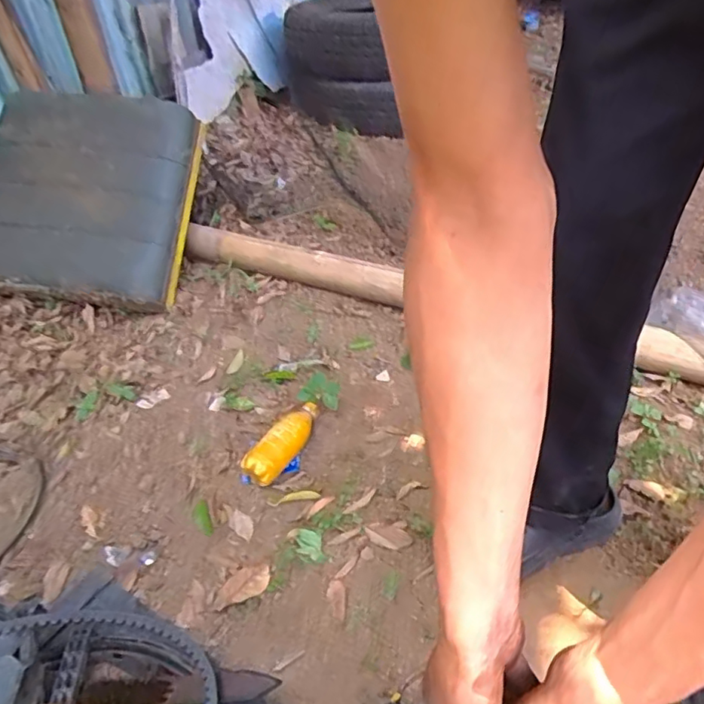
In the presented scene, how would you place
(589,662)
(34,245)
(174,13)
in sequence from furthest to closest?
1. (174,13)
2. (34,245)
3. (589,662)

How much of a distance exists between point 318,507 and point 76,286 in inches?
29.35

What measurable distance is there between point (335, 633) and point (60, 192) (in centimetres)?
107.5

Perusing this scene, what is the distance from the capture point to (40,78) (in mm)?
1521

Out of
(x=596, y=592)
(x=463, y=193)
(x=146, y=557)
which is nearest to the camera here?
(x=463, y=193)

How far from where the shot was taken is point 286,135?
2097 millimetres

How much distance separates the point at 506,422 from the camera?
0.299 meters

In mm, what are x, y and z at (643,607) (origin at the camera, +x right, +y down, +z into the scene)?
(161, 141, 288)

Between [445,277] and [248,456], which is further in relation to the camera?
[248,456]

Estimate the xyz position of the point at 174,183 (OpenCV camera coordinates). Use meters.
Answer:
(-0.381, -0.367, 1.324)

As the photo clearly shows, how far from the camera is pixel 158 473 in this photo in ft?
3.157

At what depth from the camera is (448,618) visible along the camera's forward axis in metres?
0.322

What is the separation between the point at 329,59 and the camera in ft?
6.378

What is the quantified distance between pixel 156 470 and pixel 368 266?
60.9 cm

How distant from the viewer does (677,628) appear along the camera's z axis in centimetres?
26.5

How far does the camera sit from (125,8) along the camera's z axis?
174.7 cm

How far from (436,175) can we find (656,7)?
28.4 cm

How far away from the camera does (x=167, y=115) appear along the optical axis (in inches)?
52.69

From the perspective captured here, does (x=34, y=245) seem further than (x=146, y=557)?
Yes

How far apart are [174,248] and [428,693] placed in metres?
1.148

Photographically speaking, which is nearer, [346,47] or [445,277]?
[445,277]

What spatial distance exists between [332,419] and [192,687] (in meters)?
0.484

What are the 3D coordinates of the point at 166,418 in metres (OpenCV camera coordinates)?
(-0.327, 0.126, 1.061)
